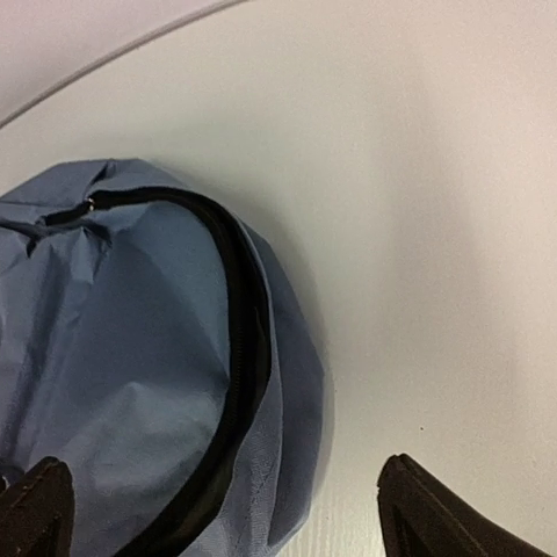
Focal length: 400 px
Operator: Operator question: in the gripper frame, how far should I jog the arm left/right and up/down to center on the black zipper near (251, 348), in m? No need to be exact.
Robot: 0.01 to the right, 0.02 down
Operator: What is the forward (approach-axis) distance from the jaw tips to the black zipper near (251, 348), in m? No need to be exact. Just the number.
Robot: 0.09
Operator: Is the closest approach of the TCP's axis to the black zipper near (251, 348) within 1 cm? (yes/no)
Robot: No
